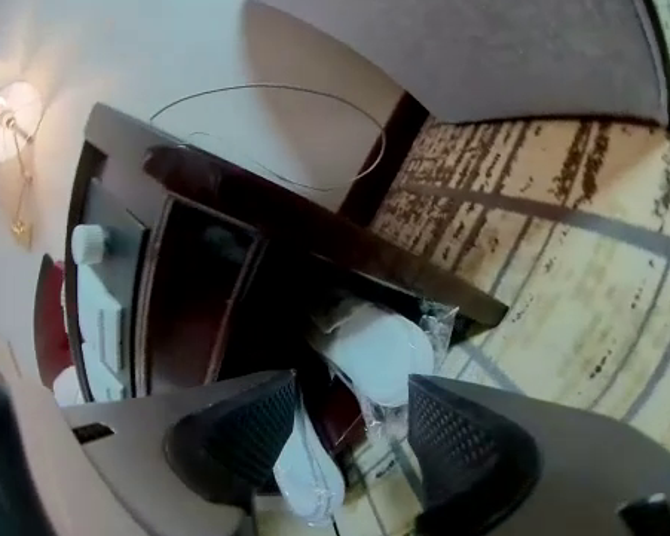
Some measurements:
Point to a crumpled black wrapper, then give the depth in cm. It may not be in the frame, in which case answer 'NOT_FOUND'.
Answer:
NOT_FOUND
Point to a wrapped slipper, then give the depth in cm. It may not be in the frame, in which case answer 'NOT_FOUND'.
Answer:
376,351, 19.2 cm
